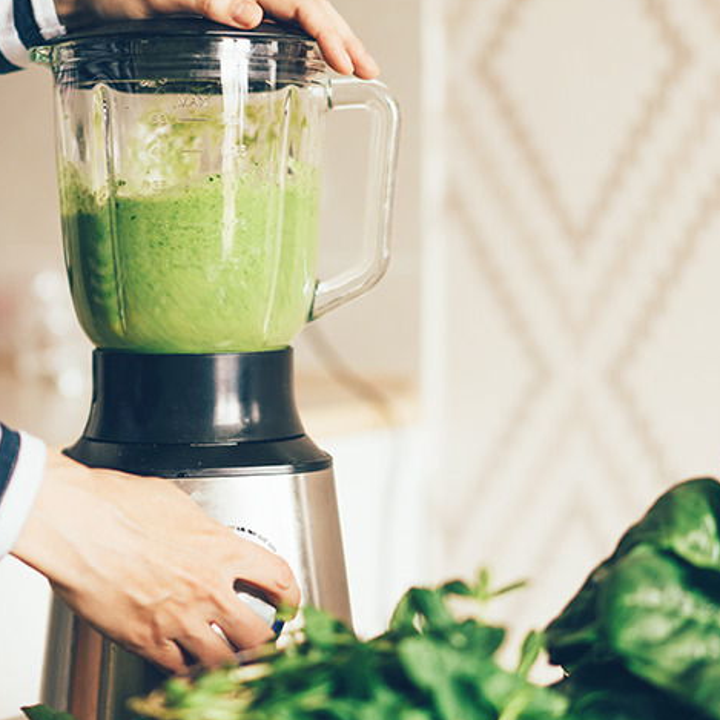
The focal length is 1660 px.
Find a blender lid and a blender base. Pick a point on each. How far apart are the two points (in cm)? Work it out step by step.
Blender lid: pixel (180, 49), depth ≈ 88.3 cm
Blender base: pixel (220, 473), depth ≈ 85.4 cm
Difference in the image plane ≈ 22.5 cm
Depth difference = 88.3 - 85.4 = 2.9 cm
Distance = sqrt(difference in the image plane^2 + depth difference^2) = sqrt(22.5^2 + 2.9^2) = 22.7 cm
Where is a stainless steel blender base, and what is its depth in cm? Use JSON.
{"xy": [235, 507], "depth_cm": 85.8}
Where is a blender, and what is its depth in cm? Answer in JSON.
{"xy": [204, 287], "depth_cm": 89.4}
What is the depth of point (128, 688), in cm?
85.5
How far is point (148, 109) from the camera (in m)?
0.907
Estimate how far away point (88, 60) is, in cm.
90.4
